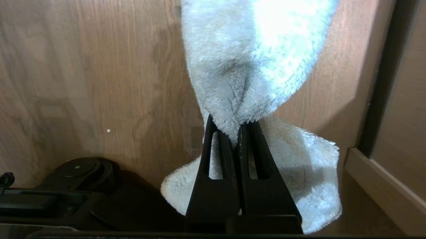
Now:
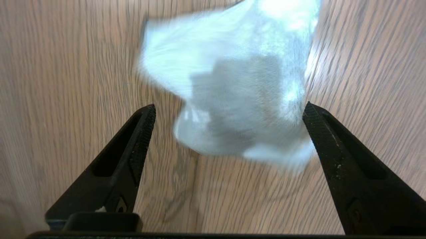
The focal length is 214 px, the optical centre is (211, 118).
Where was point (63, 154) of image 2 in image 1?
[104, 40]
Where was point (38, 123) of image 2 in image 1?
[84, 17]
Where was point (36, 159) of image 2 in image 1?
[83, 50]
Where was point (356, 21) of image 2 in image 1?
out of view
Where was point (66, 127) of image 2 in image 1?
[105, 15]
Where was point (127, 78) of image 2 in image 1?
out of view
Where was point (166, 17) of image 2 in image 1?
out of view
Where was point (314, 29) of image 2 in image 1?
out of view
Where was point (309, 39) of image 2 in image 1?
out of view
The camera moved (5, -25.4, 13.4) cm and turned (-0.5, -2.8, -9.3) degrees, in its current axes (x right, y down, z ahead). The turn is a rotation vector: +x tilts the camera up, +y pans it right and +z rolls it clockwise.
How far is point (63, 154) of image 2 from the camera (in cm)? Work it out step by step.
Match in image 1: (104, 40)
Lens distortion: small
Corrected for the turn = (104, 40) rotated by (0.5, 2.8, 9.3) degrees = (130, 24)
Parallax in y = 24 − 154 = -130 px
Pixels from centre = 24 − 118 = -94 px
Depth = (focal length × move down − pixels from centre × move ahead) ÷ parallax = (214 × (-25.4) − (-94) × 13.4) ÷ (-130) = (-5435.6 − (-1259.6)) ÷ (-130) = -4176 ÷ (-130) = 32.1 cm
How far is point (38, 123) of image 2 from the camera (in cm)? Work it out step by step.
Match in image 1: (84, 17)
Lens distortion: small
Corrected for the turn = (84, 17) rotated by (0.5, 2.8, 9.3) degrees = (115, -1)
Parallax in y = -1 − 123 = -124 px
Pixels from centre = -1 − 118 = -119 px
Depth = (focal length × move down − pixels from centre × move ahead) ÷ parallax = (214 × (-25.4) − (-119) × 13.4) ÷ (-124) = (-5435.6 − (-1594.6)) ÷ (-124) = -3841 ÷ (-124) = 31.0 cm
